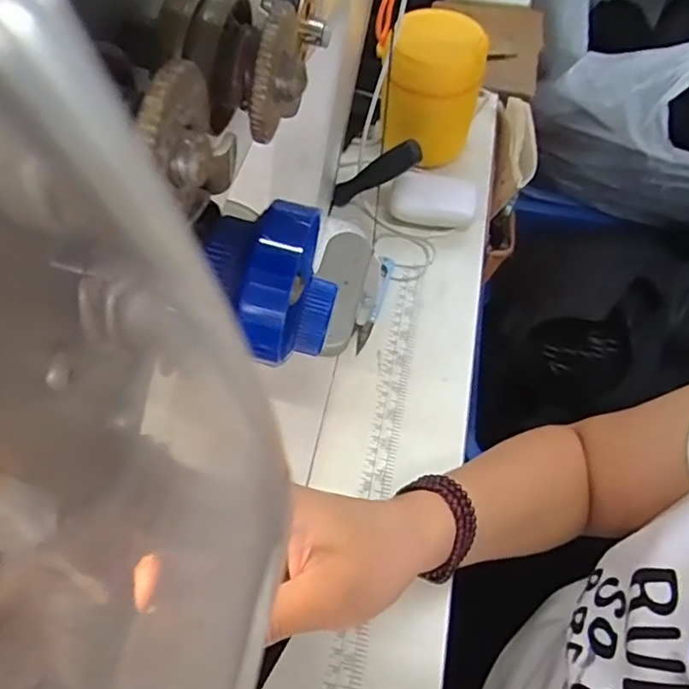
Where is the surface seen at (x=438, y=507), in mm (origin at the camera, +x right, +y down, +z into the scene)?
(45, 78, 284)

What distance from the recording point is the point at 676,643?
0.27 m

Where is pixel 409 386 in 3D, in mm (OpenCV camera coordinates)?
(53, 34, 481)

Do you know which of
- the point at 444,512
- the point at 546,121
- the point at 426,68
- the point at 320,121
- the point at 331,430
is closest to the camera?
the point at 444,512

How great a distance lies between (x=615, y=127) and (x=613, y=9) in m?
0.38

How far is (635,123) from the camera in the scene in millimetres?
630

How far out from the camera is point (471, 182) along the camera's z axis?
1.902 feet

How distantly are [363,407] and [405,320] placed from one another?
91mm

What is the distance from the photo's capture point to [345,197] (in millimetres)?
582

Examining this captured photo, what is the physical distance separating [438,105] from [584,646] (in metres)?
0.44

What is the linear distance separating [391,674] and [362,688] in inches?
0.76

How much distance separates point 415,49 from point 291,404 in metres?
0.33

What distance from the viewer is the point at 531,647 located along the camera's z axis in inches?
17.64

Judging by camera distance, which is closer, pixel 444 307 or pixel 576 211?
pixel 444 307

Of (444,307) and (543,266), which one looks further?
(543,266)

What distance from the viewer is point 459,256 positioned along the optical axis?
1.818 ft

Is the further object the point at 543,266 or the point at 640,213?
the point at 640,213

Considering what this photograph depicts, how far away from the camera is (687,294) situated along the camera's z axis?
68.5 cm

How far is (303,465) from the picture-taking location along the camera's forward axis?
439mm

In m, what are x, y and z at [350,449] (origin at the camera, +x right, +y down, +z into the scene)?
(0.005, 0.080, 0.451)

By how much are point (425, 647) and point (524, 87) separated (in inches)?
25.03

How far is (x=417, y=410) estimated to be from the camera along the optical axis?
1.544ft

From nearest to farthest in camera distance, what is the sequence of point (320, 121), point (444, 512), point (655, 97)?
1. point (444, 512)
2. point (320, 121)
3. point (655, 97)
